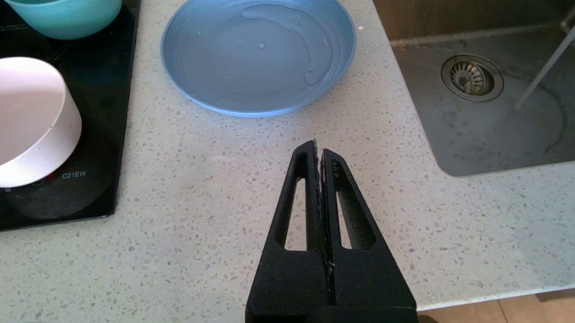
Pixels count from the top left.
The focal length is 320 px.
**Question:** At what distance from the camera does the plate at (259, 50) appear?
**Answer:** 37.2 centimeters

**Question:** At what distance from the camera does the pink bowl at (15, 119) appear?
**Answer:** 32.3 centimeters

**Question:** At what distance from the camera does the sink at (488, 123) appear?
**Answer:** 58.4 centimeters

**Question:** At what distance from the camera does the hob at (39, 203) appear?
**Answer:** 29.2 centimeters

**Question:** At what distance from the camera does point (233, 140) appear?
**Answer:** 31.9 centimeters

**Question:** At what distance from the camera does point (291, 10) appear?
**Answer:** 40.0 centimeters

